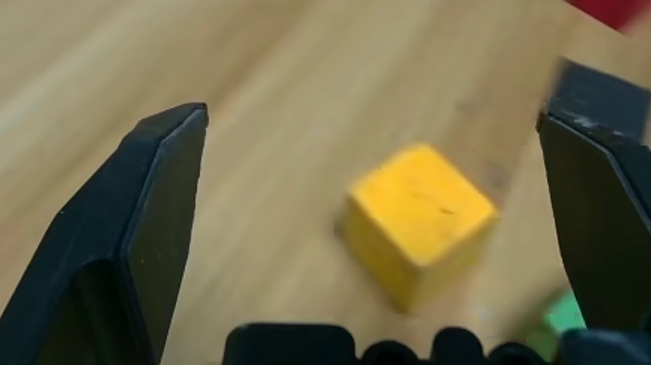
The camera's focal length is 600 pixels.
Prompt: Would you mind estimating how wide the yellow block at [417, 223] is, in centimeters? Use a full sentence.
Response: Side to side, the width of the yellow block at [417, 223] is about 5.2cm.

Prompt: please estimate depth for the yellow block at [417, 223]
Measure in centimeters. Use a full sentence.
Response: The yellow block at [417, 223] is at a depth of 20.2cm.

